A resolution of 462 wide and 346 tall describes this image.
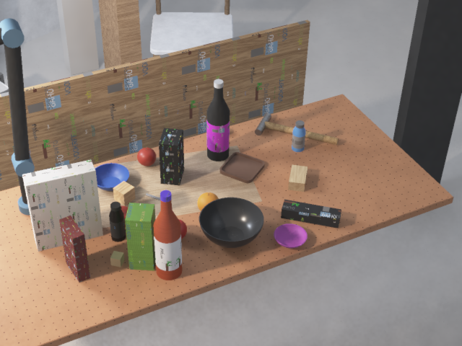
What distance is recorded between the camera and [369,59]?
5.03 meters

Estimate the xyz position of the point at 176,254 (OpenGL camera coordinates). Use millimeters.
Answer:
(-154, -232, -2287)

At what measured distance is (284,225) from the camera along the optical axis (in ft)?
8.19

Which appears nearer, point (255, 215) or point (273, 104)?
point (255, 215)

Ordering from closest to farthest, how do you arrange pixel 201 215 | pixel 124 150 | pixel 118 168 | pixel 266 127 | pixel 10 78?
1. pixel 10 78
2. pixel 201 215
3. pixel 118 168
4. pixel 266 127
5. pixel 124 150

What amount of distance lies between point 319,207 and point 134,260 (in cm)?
60.8

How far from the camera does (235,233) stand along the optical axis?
8.170 feet

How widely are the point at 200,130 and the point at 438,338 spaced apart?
130.7 centimetres

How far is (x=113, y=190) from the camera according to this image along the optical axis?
8.476 ft

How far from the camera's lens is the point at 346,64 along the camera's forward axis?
497.4 centimetres

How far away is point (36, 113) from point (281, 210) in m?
0.97

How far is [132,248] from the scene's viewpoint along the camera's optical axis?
231.5 cm

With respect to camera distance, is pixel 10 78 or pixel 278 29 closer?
pixel 10 78

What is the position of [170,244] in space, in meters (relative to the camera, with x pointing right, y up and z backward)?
(-0.168, -0.198, -2.249)

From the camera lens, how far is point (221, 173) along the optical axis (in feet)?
8.91

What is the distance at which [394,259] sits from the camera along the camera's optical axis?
3.69 m

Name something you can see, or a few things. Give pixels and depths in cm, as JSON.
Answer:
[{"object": "bowl", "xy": [290, 236], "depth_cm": 248.7}]

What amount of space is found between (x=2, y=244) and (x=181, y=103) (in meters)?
0.99
